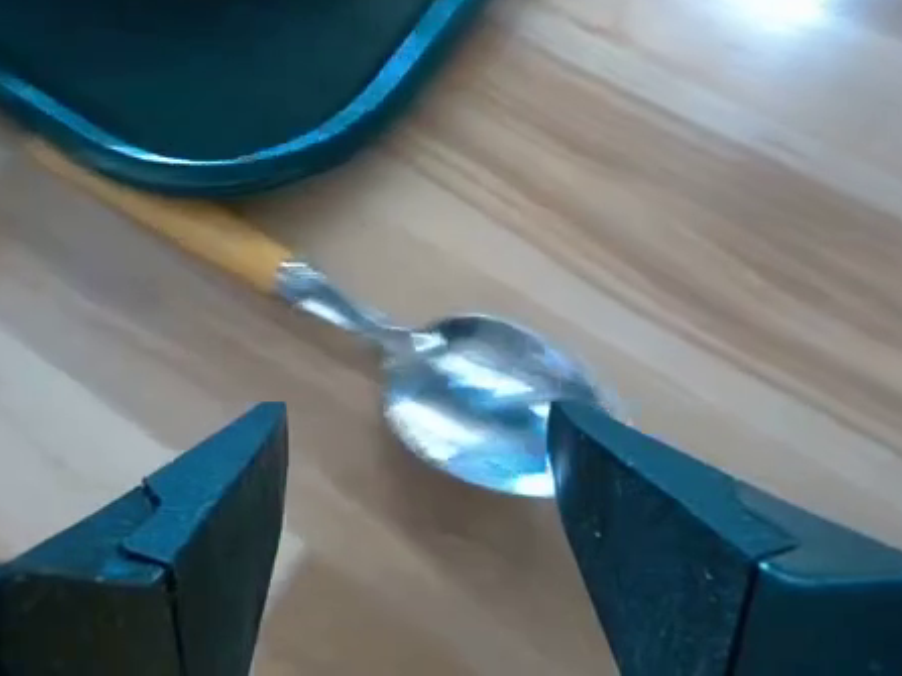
Query: To push the wooden handle at x=210, y=233 off the nearer of the photo's left and right edges, which side of it do I poke, left or right?
Result: right
Query: If the wooden handle at x=210, y=233 is tapped gently on its right side as the camera sees it, so it shifts a bit, are the spoon at x=475, y=372 and the wooden handle at x=210, y=233 closer together or further apart afterwards?
Result: further apart
Query: With y measured upward from the image's bottom edge, which of the wooden handle at x=210, y=233 or the spoon at x=475, y=372 comes first when sorting by y ascending?
Result: the spoon
